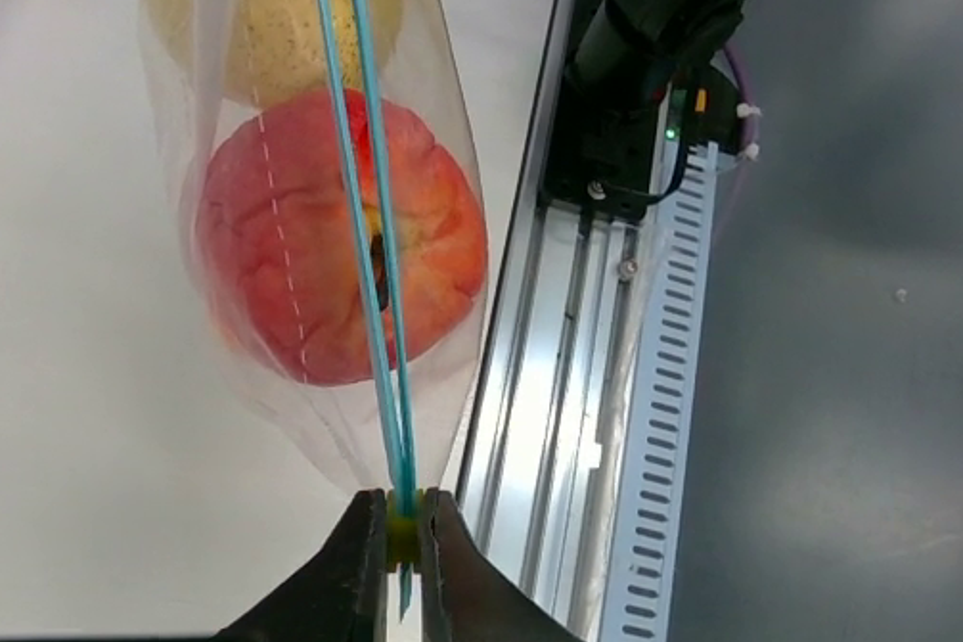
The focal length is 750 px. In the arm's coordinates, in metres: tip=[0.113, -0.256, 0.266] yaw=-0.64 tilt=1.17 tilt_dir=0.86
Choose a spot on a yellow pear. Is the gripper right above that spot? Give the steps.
Yellow pear: at (276, 77)
Spot straight below the gripper: (332, 590)
Offset right in the picture ≈ -0.029 m
Offset up in the picture ≈ 0.097 m
Picture right, in the arm's axes = (cos(yaw), sin(yaw)) = (cos(-0.64), sin(-0.64)) = (0.802, -0.597)
Picture up, in the arm's axes = (-sin(yaw), cos(yaw)) = (0.597, 0.802)
Move = offset right × picture right + offset up × picture up = -0.029 × (0.802, -0.597) + 0.097 × (0.597, 0.802) = (0.035, 0.095) m
New position = tip + move = (0.113, -0.256) + (0.035, 0.095) = (0.148, -0.161) m
Distance to move = √(0.035² + 0.095²) = 0.101 m
Lined up (within 0.02 m)? 0.101 ≥ 0.02, so no
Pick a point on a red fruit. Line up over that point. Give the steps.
Red fruit: at (276, 230)
Spot straight below the gripper: (332, 590)
Offset right in the picture ≈ -0.027 m
Offset up in the picture ≈ 0.058 m
Picture right, in the arm's axes = (cos(yaw), sin(yaw)) = (cos(-0.64), sin(-0.64)) = (0.802, -0.597)
Picture up, in the arm's axes = (-sin(yaw), cos(yaw)) = (0.597, 0.802)
Move = offset right × picture right + offset up × picture up = -0.027 × (0.802, -0.597) + 0.058 × (0.597, 0.802) = (0.013, 0.063) m
New position = tip + move = (0.113, -0.256) + (0.013, 0.063) = (0.126, -0.193) m
Distance to move = √(0.013² + 0.063²) = 0.064 m
Lined up before the move (within 0.02 m)? 0.064 ≥ 0.02, so no
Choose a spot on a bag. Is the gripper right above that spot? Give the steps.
Bag: at (242, 207)
Spot straight below the gripper: (332, 590)
Offset right in the picture ≈ -0.035 m
Offset up in the picture ≈ 0.066 m
Picture right, in the arm's axes = (cos(yaw), sin(yaw)) = (cos(-0.64), sin(-0.64)) = (0.802, -0.597)
Picture up, in the arm's axes = (-sin(yaw), cos(yaw)) = (0.597, 0.802)
Move = offset right × picture right + offset up × picture up = -0.035 × (0.802, -0.597) + 0.066 × (0.597, 0.802) = (0.011, 0.074) m
New position = tip + move = (0.113, -0.256) + (0.011, 0.074) = (0.124, -0.182) m
Distance to move = √(0.011² + 0.074²) = 0.075 m
Lined up (within 0.02 m)? 0.075 ≥ 0.02, so no
